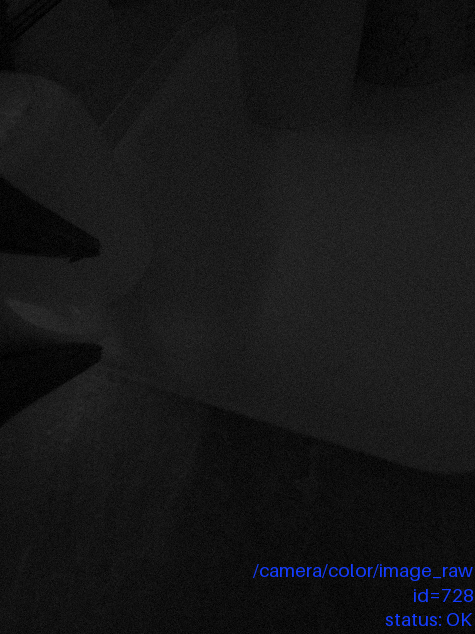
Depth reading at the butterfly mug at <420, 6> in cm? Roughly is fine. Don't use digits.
fifteen centimetres
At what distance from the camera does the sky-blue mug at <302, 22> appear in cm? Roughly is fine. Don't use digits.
fifteen centimetres
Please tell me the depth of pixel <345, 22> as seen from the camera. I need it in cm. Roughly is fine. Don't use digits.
fifteen centimetres
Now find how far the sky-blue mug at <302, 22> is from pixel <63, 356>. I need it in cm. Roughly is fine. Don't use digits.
twenty-one centimetres
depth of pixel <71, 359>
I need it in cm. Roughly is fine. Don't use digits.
eight centimetres
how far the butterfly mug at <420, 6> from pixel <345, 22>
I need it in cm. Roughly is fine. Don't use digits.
five centimetres
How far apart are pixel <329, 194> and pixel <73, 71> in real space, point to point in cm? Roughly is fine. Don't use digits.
thirty-five centimetres
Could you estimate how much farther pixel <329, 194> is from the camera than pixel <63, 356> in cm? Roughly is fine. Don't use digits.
nine centimetres
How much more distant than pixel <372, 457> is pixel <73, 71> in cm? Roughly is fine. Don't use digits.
nineteen centimetres
